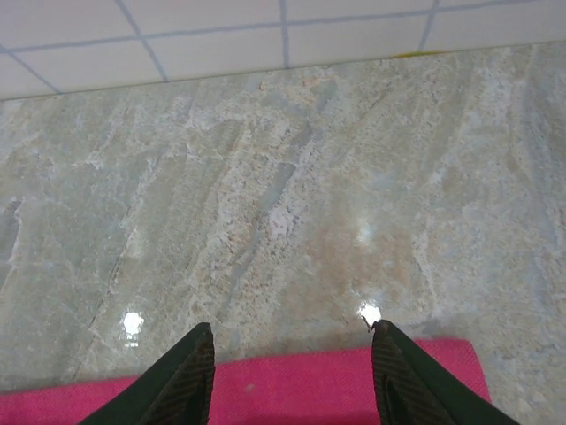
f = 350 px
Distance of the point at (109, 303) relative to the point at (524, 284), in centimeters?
20.3 cm
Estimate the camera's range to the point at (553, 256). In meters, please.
0.159 m
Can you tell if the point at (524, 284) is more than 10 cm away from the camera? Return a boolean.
true
